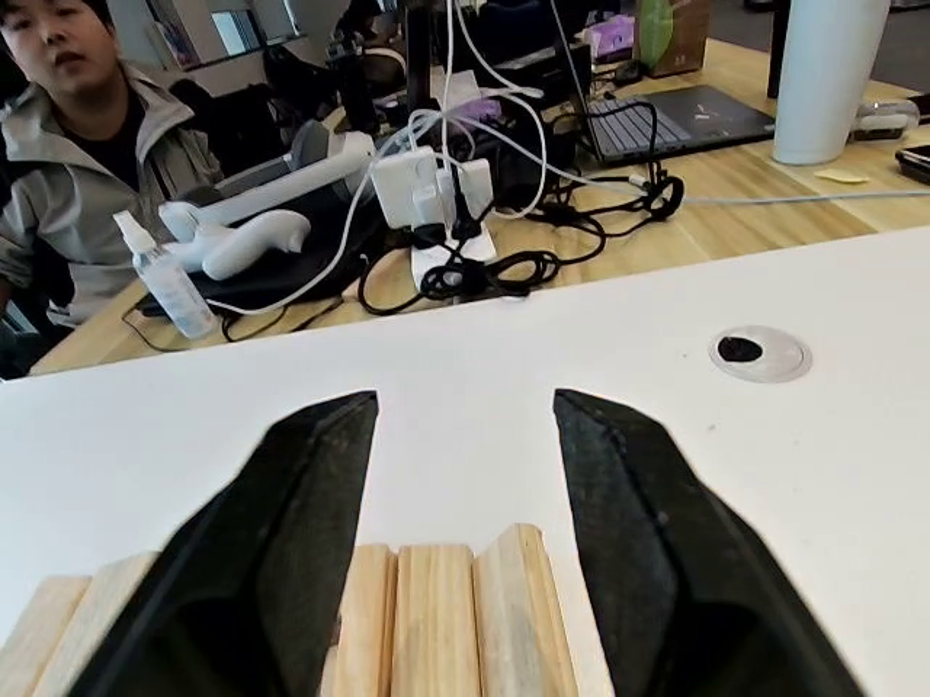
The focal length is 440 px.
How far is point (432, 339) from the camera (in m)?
0.385
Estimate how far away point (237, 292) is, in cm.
50.3
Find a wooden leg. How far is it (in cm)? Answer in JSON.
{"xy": [520, 630], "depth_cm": 18.1}
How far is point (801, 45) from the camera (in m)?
0.438
